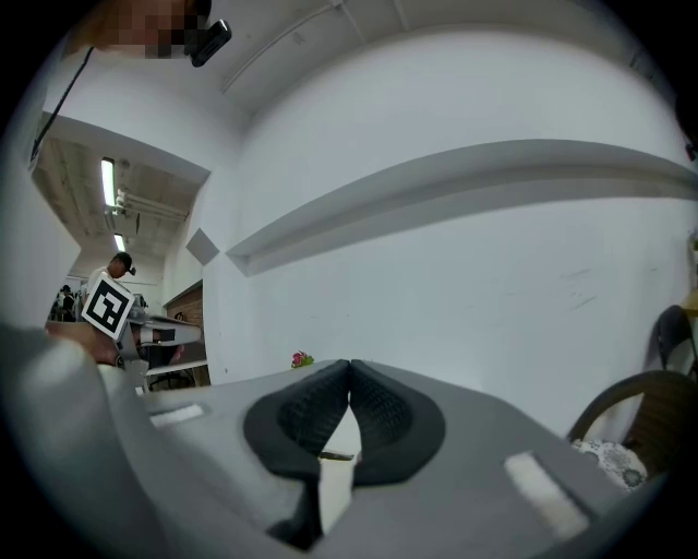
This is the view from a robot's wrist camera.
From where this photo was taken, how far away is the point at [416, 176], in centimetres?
50
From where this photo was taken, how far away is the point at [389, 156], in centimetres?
45
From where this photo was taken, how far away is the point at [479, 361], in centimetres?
42
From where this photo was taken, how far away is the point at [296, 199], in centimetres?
62
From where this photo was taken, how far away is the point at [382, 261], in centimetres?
61
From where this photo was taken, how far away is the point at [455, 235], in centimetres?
50
